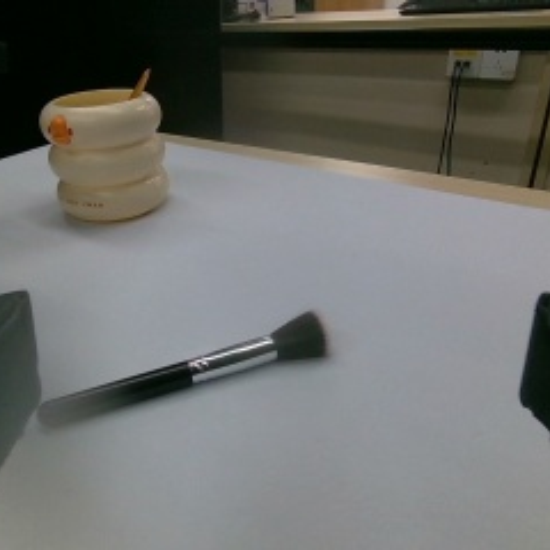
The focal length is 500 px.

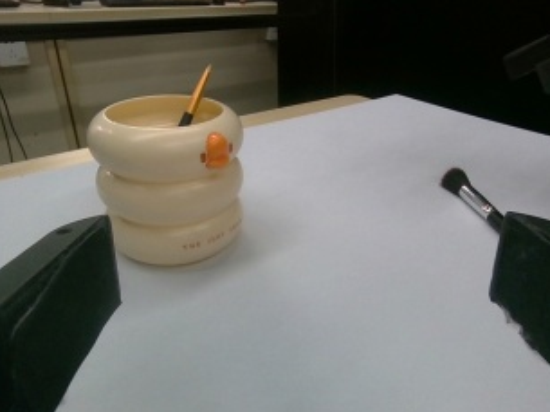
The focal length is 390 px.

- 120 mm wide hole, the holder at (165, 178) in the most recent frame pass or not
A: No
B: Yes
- B
